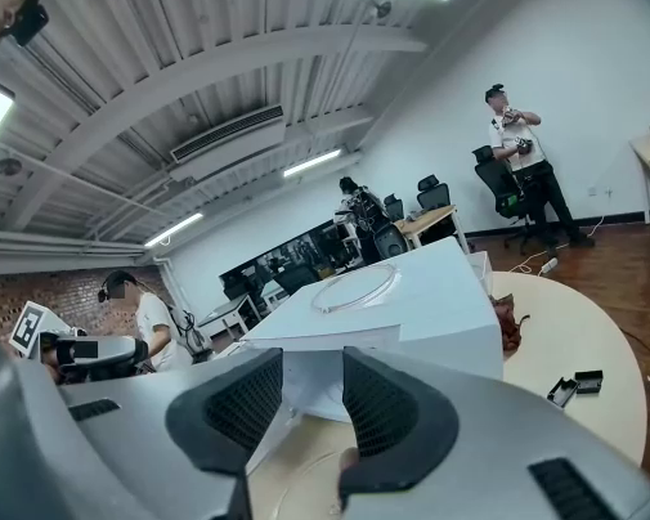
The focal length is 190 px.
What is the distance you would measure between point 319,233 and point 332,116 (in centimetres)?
245.3

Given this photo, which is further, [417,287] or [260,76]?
[260,76]

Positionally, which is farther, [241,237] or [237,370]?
[241,237]

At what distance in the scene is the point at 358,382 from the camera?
90 mm

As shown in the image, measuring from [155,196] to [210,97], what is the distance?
159.5cm

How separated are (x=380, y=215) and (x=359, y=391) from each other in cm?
211.6

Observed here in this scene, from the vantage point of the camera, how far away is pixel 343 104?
285.8 cm

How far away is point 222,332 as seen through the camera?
403.4cm

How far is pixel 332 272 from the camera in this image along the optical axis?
4.29 metres

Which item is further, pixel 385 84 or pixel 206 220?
pixel 206 220

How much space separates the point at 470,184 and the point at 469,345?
317.7cm

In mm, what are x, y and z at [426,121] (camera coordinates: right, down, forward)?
(1563, -2052, 2377)

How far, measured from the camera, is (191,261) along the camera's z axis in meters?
3.89

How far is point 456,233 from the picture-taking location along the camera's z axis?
2.32m

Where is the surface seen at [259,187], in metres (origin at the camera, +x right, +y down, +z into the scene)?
(-1.404, -1.572, 3.873)

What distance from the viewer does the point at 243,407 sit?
68mm

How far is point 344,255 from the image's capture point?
455.4cm
